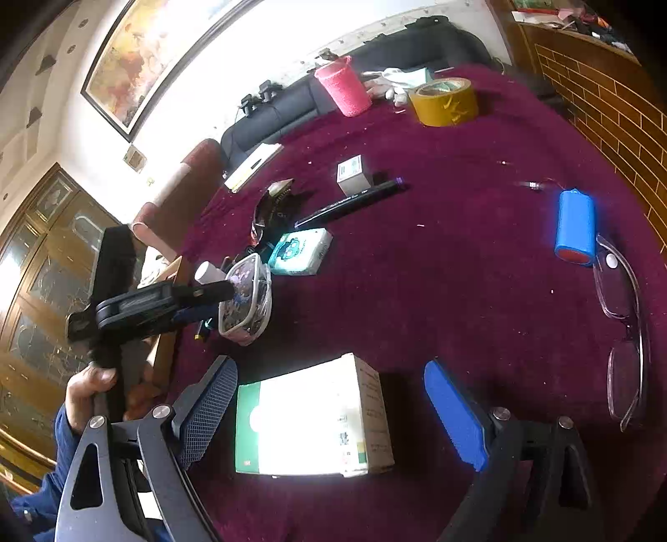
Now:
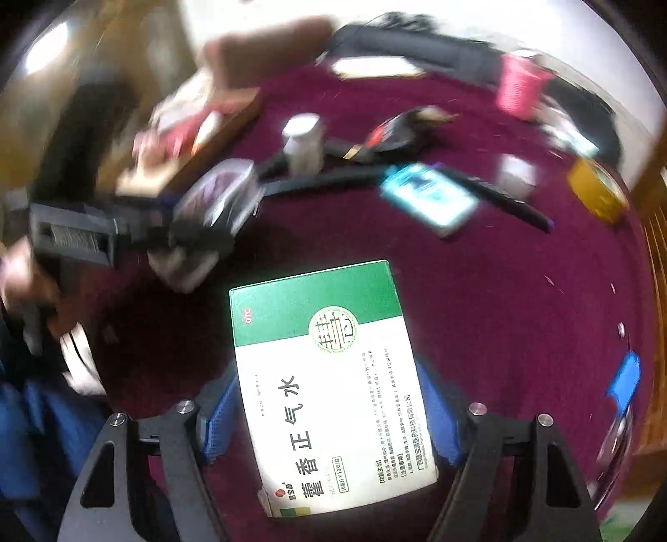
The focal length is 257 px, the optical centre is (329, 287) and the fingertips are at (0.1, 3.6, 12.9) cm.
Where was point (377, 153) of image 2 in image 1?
[255, 248]
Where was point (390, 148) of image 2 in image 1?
[260, 238]
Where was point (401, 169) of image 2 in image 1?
[276, 246]
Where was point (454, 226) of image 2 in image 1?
[318, 259]
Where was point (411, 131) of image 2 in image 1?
[272, 211]
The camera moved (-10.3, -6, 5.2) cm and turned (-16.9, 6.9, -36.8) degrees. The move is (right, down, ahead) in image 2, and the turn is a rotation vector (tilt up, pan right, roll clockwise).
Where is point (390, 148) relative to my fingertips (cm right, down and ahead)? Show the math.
Match in image 1: (260, 238)
Lens distortion: too large to triangulate
Depth by eye ~ 23.3 cm
Right of the camera ~ 6.3 cm
Down from the camera ~ -14.5 cm
From the fingertips = (right, down, depth) - fingertips = (6.3, -14.5, 23.3) - (0.1, 3.6, 12.9) = (6.2, -18.1, 10.4) cm
Between the fingers? no
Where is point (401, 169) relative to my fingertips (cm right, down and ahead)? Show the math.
Match in image 1: (276, 246)
Lens distortion: too large to triangulate
Depth by eye ~ 23.1 cm
Right of the camera ~ 7.2 cm
Down from the camera ~ -11.8 cm
From the fingertips = (right, down, depth) - fingertips = (7.2, -11.8, 23.1) - (0.1, 3.6, 12.9) = (7.1, -15.4, 10.2) cm
Between the fingers? no
